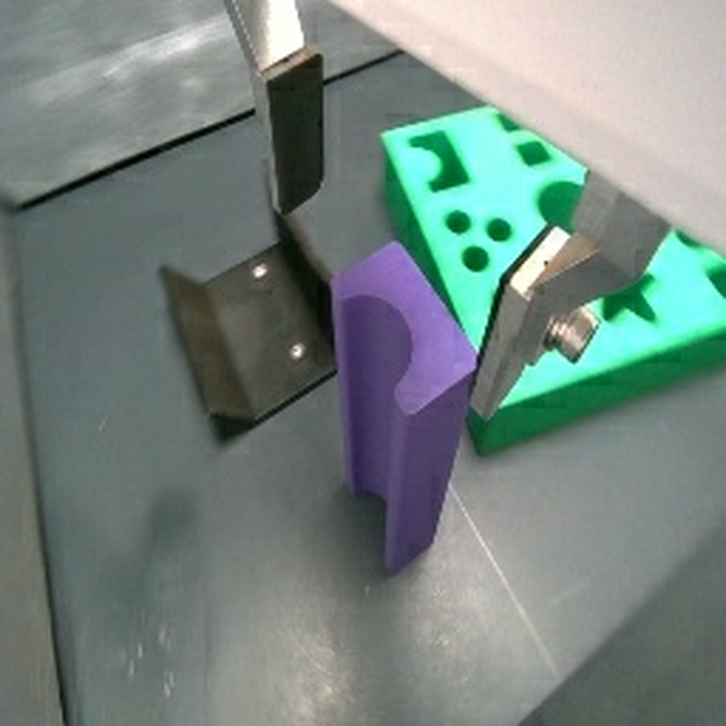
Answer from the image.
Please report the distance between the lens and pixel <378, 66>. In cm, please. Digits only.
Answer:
54.8
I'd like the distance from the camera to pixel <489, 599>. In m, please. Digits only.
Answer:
0.272
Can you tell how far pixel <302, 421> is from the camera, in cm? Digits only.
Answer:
33.1
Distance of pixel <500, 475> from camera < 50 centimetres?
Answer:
yes
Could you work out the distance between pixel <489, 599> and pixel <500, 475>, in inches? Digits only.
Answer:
2.6
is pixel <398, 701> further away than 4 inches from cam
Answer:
yes
